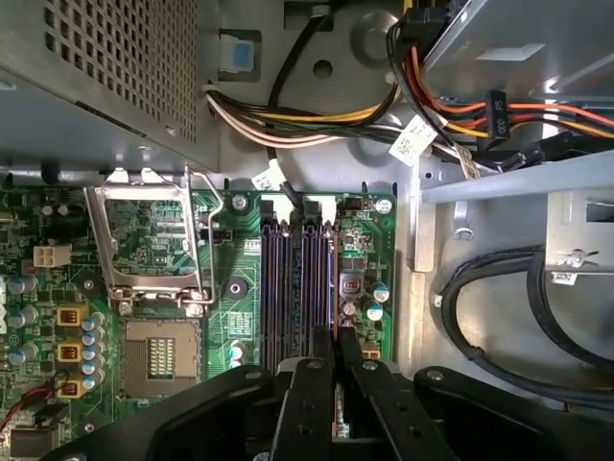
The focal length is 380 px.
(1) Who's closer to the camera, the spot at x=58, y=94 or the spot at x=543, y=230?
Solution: The spot at x=58, y=94.
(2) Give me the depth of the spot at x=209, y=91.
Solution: 17.2 centimetres.
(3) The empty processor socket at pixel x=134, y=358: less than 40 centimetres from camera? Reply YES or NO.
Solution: YES.
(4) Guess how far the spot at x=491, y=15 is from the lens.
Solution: 10.8 centimetres.
